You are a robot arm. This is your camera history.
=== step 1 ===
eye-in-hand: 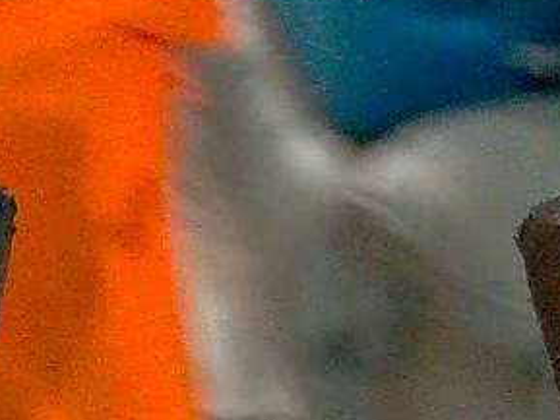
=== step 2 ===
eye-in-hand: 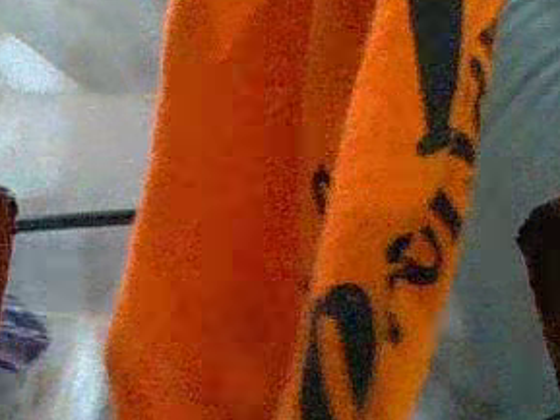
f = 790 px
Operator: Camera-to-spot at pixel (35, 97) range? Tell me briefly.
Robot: That's 98 centimeters.
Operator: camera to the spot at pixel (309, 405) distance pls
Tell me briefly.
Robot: Maybe 9 centimeters.
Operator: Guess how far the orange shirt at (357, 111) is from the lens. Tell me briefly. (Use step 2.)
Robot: Its depth is about 9 centimeters.
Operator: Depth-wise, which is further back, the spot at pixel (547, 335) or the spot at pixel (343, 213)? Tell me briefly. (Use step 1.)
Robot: The spot at pixel (343, 213) is deeper.
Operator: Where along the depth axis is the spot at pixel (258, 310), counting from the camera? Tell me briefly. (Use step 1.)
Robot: About 83 centimeters.
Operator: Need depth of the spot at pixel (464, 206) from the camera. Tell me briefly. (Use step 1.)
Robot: Roughly 47 centimeters.
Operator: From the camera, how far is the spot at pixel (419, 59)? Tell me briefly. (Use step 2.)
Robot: I'd say 9 centimeters.
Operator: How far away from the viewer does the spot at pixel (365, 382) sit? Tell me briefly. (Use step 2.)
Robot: That's 9 centimeters.
